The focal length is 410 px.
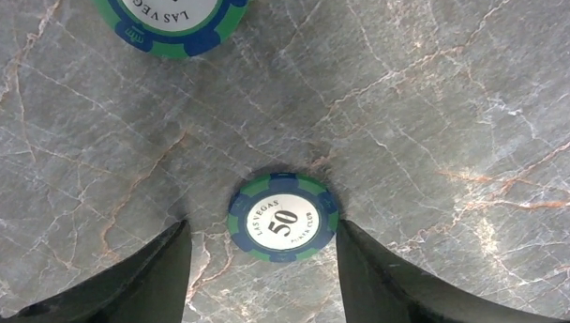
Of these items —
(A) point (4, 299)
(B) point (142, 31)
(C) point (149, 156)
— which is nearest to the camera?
(B) point (142, 31)

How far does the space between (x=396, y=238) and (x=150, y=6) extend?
0.383 ft

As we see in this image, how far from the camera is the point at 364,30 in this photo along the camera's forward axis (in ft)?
0.375

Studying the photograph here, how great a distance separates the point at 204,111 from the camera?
0.124 metres

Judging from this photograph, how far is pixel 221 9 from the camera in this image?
4.04 inches

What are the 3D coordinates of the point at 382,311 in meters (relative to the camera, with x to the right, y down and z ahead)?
(0.022, 0.033, 0.089)

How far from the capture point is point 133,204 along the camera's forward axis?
0.463ft

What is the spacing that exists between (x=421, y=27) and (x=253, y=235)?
8.5 centimetres

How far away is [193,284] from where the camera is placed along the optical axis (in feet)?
0.540

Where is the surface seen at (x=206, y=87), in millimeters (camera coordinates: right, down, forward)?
(-23, -22, 120)

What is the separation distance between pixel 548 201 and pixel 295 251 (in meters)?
0.095

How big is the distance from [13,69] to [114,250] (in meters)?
0.073

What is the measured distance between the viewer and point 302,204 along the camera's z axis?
0.140m

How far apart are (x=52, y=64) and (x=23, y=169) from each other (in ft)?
0.133

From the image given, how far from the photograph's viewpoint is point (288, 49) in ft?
0.379

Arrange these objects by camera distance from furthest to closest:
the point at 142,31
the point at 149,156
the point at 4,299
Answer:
the point at 4,299 → the point at 149,156 → the point at 142,31

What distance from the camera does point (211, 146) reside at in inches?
5.14

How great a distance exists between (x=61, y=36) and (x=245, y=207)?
7.6 centimetres

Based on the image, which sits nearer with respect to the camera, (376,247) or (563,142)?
(376,247)

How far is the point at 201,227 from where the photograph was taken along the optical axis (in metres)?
0.148

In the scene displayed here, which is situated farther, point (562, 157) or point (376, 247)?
point (562, 157)

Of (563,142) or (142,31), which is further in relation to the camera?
(563,142)

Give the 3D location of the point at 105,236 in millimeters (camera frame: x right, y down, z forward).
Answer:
(-67, 28, 148)
